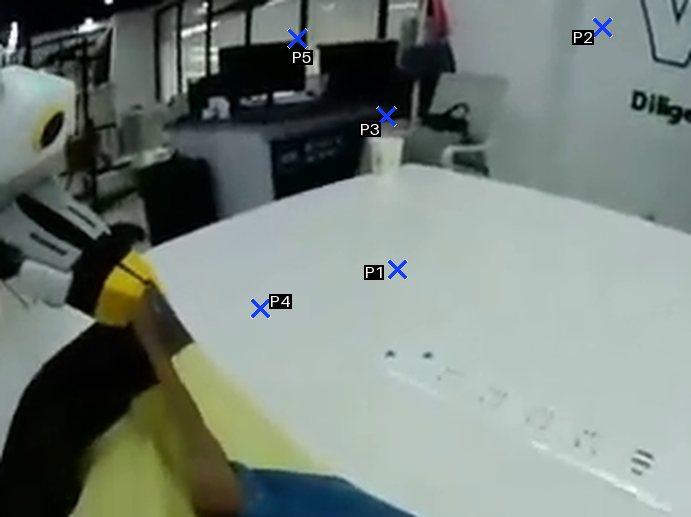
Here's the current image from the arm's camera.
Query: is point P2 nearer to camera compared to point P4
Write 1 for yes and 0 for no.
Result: 0
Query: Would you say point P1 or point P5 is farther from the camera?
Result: point P5
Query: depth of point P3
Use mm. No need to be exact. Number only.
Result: 2491
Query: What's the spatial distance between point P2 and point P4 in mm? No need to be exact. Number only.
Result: 2379
